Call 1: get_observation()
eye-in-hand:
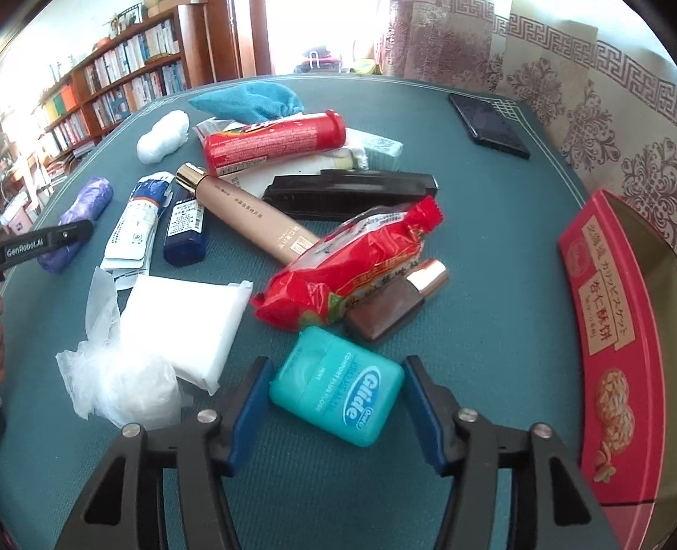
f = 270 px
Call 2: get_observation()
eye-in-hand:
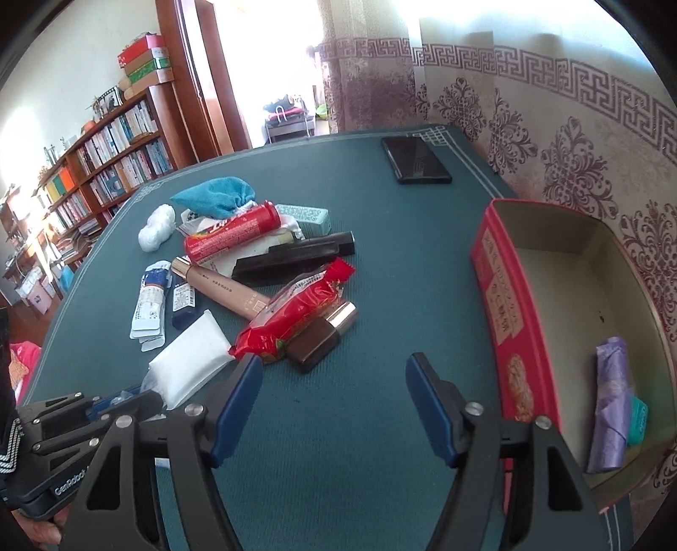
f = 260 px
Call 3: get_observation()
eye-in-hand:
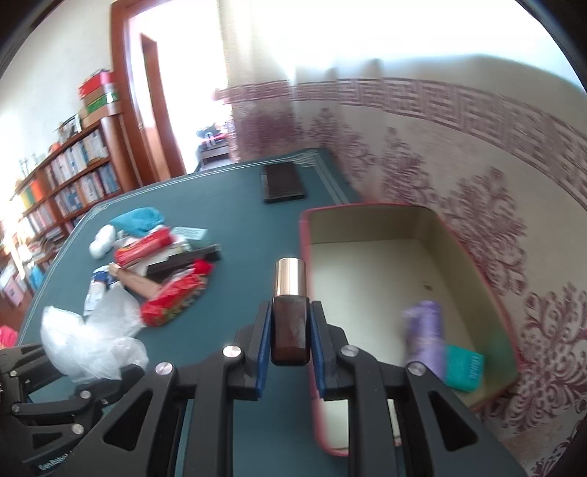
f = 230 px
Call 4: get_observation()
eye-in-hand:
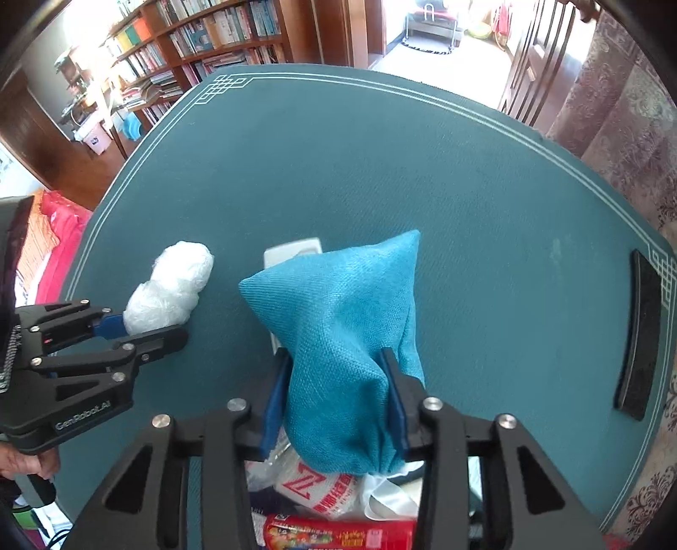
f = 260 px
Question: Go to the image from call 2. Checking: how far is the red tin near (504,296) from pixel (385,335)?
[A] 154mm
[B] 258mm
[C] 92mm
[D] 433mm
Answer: [C] 92mm

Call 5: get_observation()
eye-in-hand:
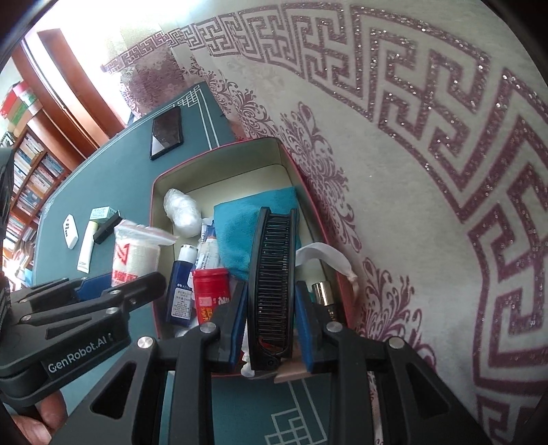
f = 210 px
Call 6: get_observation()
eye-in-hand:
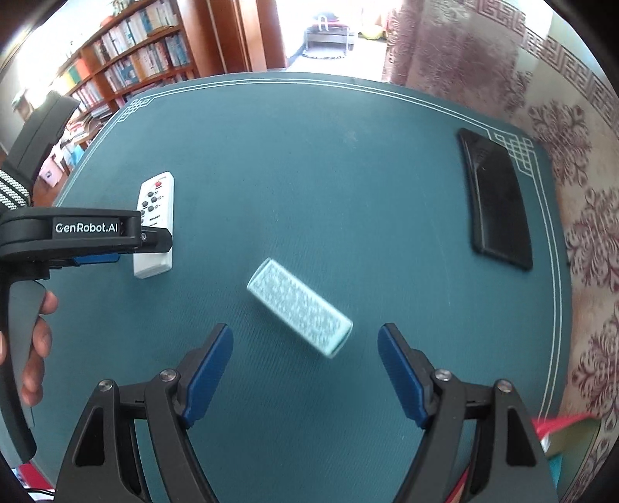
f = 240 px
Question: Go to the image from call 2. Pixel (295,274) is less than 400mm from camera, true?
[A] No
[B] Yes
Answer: [B] Yes

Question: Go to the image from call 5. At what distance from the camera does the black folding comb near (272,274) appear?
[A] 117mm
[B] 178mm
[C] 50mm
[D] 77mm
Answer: [A] 117mm

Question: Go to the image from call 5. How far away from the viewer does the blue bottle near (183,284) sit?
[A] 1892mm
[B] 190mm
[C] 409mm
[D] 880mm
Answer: [B] 190mm

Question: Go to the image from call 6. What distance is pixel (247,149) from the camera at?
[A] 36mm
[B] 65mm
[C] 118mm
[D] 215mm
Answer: [D] 215mm

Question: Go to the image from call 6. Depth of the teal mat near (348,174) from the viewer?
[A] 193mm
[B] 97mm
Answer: [A] 193mm

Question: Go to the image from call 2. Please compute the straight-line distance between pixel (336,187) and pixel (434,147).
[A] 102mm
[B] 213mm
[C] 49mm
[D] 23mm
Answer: [B] 213mm

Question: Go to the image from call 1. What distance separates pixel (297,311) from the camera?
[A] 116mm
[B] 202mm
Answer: [A] 116mm

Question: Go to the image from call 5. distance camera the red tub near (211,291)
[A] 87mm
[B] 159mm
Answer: [B] 159mm

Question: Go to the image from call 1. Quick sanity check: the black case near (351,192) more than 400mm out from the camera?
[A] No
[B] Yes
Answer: [A] No

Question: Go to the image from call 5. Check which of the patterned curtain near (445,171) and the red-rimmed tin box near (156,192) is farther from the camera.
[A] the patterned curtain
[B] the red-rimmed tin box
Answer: [B] the red-rimmed tin box

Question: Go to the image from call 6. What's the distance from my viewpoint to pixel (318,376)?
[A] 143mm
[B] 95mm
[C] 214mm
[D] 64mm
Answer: [A] 143mm

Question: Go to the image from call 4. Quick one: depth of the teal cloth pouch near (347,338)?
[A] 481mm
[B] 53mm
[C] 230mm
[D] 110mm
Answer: [D] 110mm

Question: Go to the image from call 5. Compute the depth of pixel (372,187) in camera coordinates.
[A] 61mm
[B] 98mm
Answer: [B] 98mm

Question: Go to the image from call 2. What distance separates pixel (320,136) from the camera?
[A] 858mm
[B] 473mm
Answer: [B] 473mm

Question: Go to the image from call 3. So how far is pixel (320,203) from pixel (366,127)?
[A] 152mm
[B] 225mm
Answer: [A] 152mm

